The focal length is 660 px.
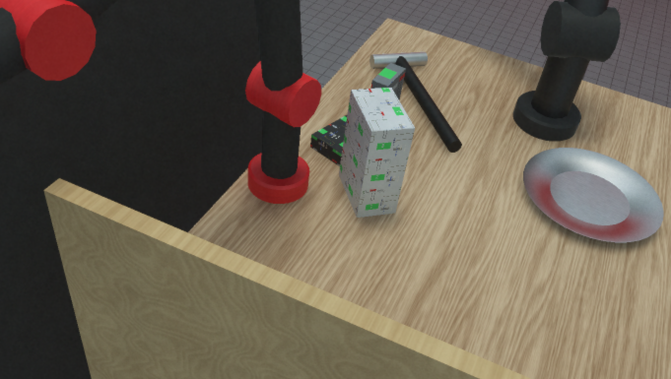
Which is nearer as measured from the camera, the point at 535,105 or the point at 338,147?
the point at 338,147

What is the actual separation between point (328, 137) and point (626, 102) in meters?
0.630

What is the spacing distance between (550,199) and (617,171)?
0.511 ft

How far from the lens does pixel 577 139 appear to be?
1174 millimetres

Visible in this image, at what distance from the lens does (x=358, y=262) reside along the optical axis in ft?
2.948

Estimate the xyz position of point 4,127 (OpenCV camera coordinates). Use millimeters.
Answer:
(-452, -85, 924)

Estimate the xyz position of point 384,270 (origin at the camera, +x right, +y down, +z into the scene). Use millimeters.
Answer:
(66, 109, 893)

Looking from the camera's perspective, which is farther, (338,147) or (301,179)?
(338,147)

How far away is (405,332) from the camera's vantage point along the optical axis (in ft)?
1.781

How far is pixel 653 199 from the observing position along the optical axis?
1.046 m

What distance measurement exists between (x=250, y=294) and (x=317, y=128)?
22.43 inches

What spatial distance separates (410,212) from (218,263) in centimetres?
46.0

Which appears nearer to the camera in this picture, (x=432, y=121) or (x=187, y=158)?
(x=432, y=121)

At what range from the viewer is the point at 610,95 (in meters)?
1.298

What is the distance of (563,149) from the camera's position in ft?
3.672

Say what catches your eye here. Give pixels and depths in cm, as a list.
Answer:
- plate (593, 195): 105.4 cm
- box (374, 151): 88.3 cm
- hammer (420, 93): 118.7 cm

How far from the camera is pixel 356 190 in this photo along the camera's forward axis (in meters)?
0.951

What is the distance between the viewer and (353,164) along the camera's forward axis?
95.2 cm
